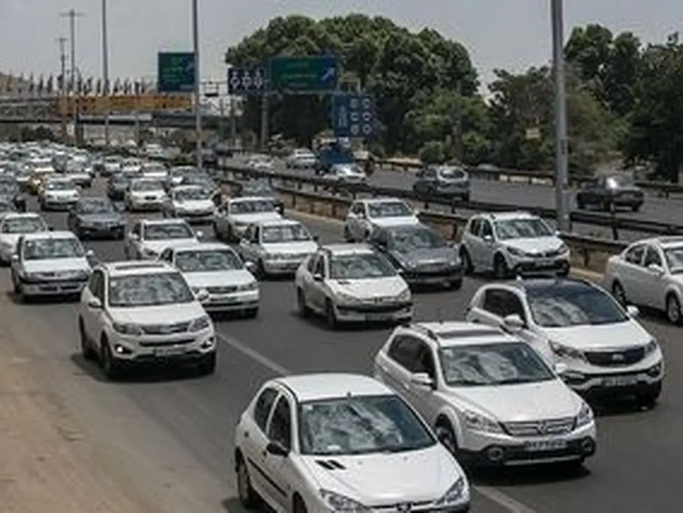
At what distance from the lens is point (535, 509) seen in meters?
13.6

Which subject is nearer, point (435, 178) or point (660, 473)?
point (660, 473)

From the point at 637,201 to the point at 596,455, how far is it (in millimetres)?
44639

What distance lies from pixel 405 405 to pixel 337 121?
193 ft

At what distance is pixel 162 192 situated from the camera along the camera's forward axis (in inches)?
2566

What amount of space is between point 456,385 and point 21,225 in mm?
29830

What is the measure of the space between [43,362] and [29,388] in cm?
274

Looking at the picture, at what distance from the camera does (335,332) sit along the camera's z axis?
27.7 metres

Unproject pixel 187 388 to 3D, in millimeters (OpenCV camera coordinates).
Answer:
(-2220, 1902, 21765)

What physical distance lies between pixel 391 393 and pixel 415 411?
925 mm

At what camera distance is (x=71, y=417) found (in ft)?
64.4

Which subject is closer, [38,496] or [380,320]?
[38,496]

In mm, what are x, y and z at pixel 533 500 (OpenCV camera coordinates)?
(1770, 2245, 13938)

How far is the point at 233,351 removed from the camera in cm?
2555

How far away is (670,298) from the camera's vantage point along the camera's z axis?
89.1ft

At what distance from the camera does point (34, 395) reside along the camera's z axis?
70.3 ft

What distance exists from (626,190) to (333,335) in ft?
113

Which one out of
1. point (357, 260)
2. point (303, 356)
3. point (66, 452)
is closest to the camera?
point (66, 452)

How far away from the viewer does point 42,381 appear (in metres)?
22.7

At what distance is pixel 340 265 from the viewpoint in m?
29.2

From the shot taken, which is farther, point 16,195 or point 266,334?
point 16,195

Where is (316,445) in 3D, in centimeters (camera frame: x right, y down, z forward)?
(-20, 157, 1253)

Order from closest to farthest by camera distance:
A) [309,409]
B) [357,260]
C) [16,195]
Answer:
[309,409]
[357,260]
[16,195]
